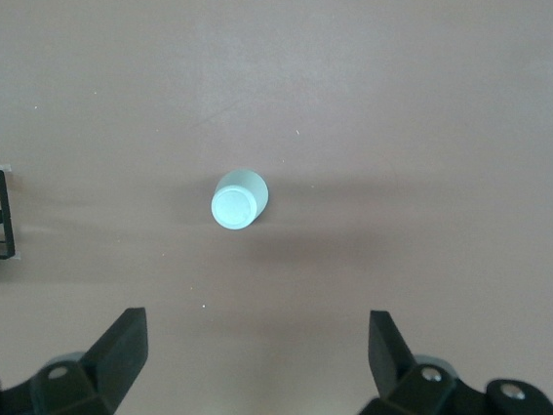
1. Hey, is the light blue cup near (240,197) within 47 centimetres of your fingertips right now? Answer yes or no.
Yes
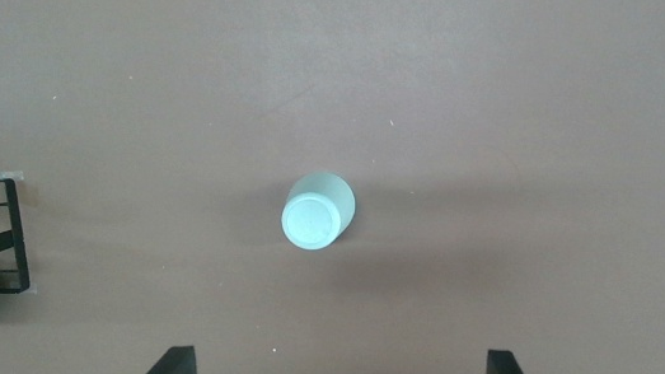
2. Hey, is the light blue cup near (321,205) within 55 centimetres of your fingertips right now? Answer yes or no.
Yes
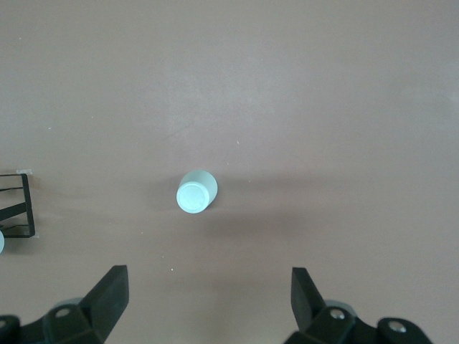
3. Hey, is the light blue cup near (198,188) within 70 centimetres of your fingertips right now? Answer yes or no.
Yes
